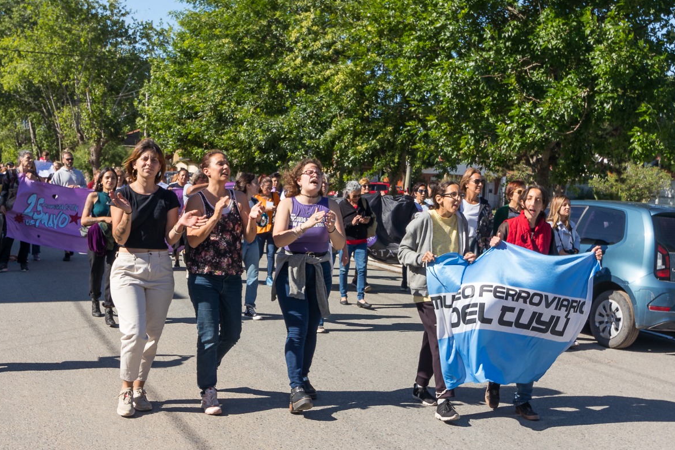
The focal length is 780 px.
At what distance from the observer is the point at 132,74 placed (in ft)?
170

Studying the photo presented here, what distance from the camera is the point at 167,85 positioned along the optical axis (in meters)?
32.2

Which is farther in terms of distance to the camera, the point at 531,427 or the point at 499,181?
the point at 499,181

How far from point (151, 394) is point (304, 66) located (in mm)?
18251

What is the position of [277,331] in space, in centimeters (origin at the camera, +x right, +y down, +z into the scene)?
(-69, 122, 892)

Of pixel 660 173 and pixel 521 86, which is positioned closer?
pixel 521 86

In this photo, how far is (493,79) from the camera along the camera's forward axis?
1444 centimetres

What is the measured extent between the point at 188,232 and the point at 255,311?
4733 millimetres

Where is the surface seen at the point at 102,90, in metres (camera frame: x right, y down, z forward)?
(-15.11, -8.63, 49.45)

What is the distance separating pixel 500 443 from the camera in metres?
5.33

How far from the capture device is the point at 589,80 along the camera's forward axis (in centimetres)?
1306

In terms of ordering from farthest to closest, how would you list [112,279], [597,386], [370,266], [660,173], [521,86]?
[660,173] > [370,266] > [521,86] > [597,386] > [112,279]

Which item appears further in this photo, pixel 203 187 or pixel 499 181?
pixel 499 181

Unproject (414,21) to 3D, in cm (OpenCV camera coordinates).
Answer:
(154, -404, 1539)

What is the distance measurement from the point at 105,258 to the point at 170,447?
4.42m

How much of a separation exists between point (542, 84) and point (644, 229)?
5.41 meters

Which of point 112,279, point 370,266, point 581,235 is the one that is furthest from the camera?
point 370,266

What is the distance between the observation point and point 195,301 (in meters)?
5.52

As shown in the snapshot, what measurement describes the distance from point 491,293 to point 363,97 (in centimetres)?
1587

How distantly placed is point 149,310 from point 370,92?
15392 millimetres

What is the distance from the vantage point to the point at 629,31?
12.6 meters

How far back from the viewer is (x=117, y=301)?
547 centimetres

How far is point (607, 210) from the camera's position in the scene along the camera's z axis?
9.64 meters
